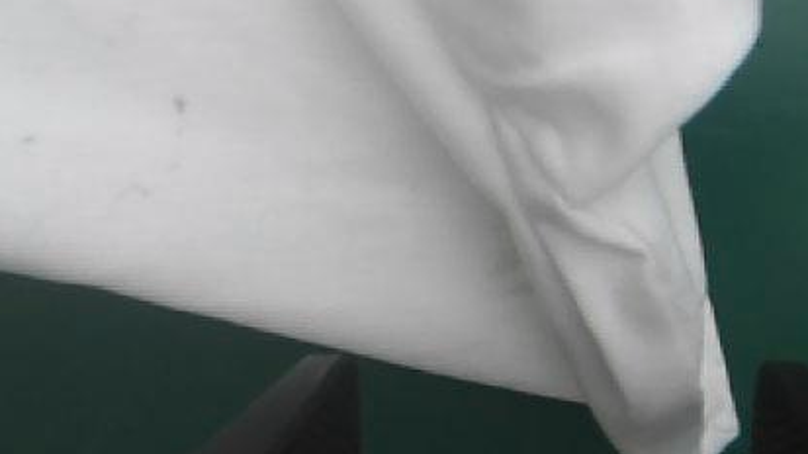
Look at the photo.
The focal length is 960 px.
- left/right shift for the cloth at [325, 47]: Left 3.9 cm.
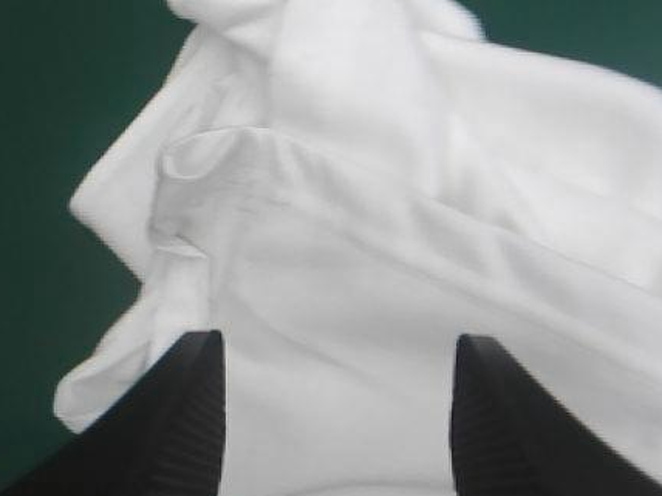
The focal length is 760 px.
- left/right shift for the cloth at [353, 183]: Right 0.6 cm.
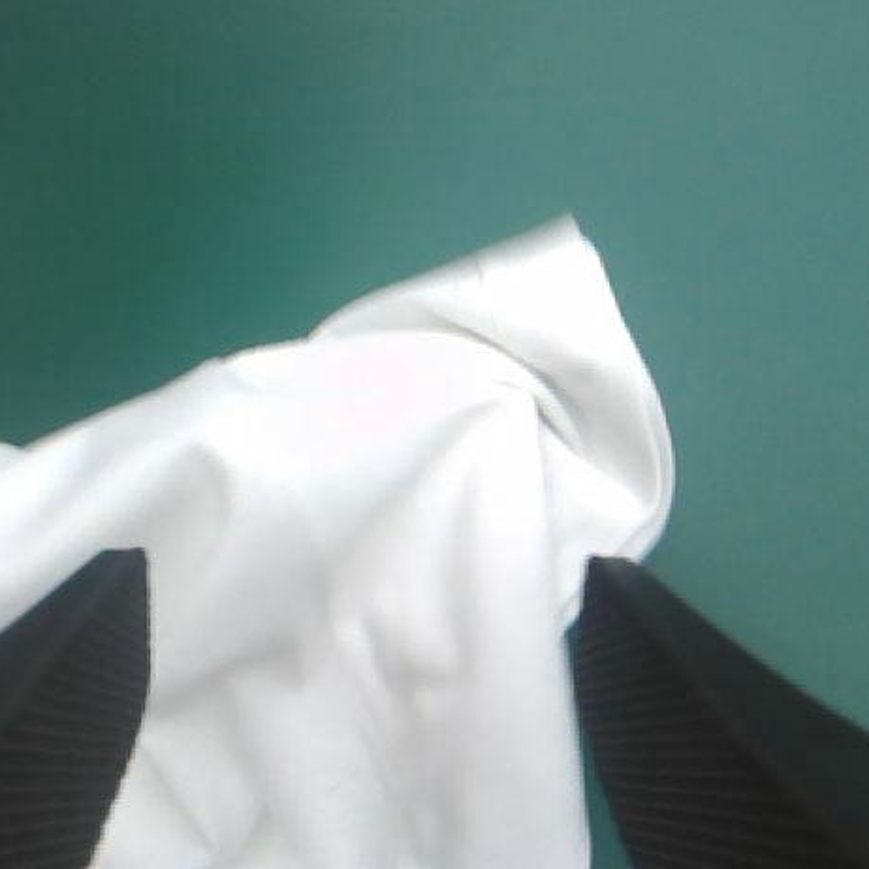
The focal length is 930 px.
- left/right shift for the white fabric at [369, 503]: Right 0.2 cm.
